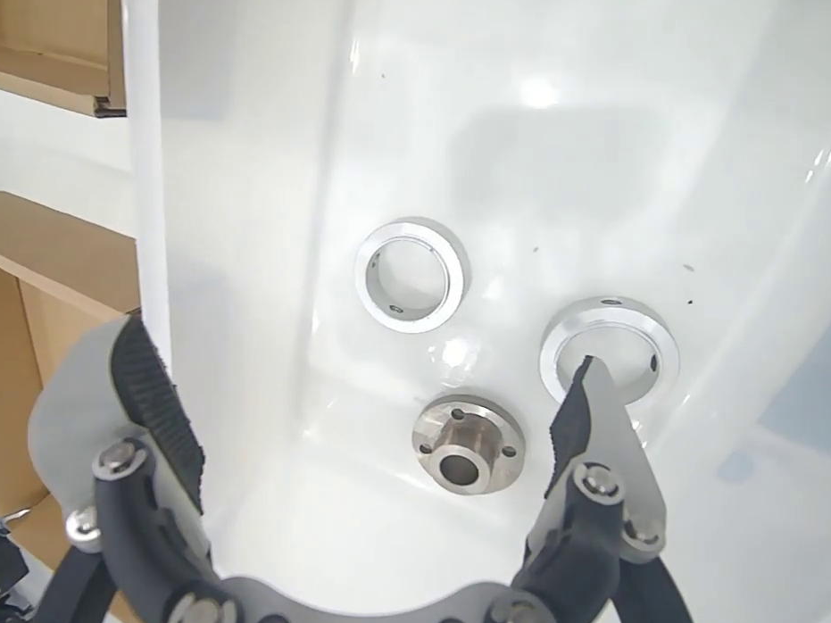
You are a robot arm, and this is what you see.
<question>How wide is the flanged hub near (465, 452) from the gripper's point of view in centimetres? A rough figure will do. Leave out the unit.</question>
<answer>6</answer>
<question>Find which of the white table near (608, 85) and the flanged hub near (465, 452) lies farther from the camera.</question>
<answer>flanged hub</answer>
